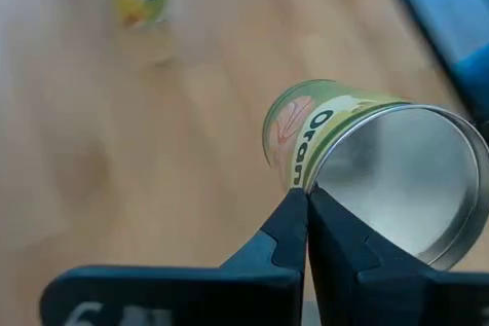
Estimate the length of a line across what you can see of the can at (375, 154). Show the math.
Real size ≈ 10.4 cm
Edge pixels: (275, 101), (488, 213)
Apparent size = √((488 − 275)² + (213 − 101)²) = 241 px
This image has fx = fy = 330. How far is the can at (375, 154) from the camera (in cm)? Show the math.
Depth = focal length × real size / apparent size = 330 × 10.4 / 241 = 14.2 cm
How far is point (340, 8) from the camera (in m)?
0.430
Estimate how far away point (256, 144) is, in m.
0.344
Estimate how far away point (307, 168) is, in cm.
10.9
